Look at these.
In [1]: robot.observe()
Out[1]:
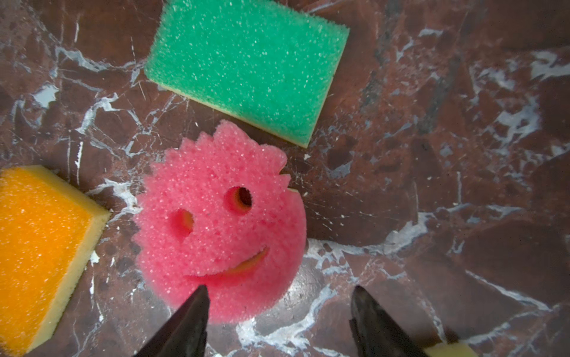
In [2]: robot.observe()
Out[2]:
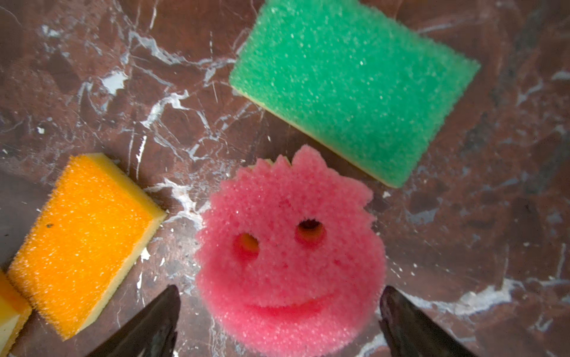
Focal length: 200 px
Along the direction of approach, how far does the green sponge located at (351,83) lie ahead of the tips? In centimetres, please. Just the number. 5.7
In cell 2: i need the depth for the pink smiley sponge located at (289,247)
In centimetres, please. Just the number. 10.2
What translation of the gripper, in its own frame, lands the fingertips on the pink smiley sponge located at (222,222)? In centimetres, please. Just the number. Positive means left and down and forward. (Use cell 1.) (3.3, -1.6, 3.0)
